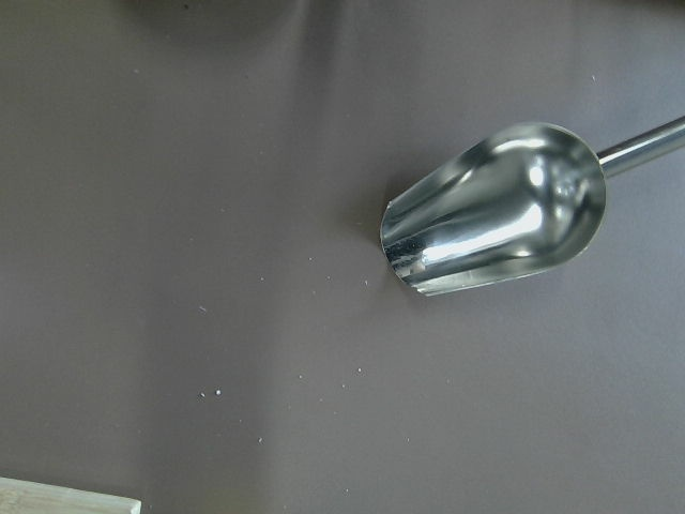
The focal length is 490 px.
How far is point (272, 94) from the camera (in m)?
0.359
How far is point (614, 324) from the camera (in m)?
0.369
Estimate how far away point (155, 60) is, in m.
0.355
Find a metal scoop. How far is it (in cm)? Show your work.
Pixel: (492, 210)
Endpoints: (506, 129), (571, 259)
Apparent size = sqrt((571 - 506)**2 + (259 - 129)**2) = 145 px
Physical size ~ 10.0 cm
Depth = focal length * physical size / apparent size = 490 * 10.0 / 145 = 33.8 cm
